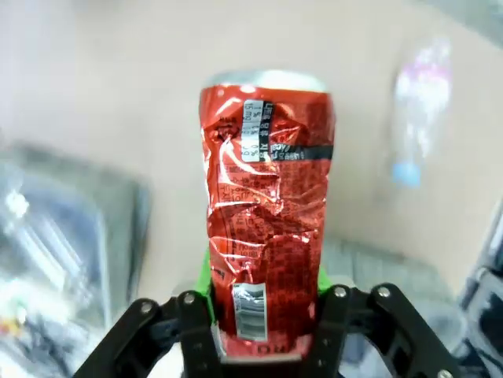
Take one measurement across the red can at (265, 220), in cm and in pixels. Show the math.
Actual span ≈ 4.3 cm
Endpoints: (207, 220), (324, 220)
Span in the image = 324 − 207 = 117 px
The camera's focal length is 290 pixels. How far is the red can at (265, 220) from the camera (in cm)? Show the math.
Distance from the camera = focal length × actual span ÷ span in the image = 290 × 4.3 ÷ 117 = 10.7 cm
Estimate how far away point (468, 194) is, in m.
0.29
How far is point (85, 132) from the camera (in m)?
0.35
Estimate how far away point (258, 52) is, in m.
0.29
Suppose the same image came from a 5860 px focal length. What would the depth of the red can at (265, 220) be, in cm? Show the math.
Distance from the camera = focal length × actual span ÷ span in the image = 5860 × 4.3 ÷ 117 = 215.4 cm
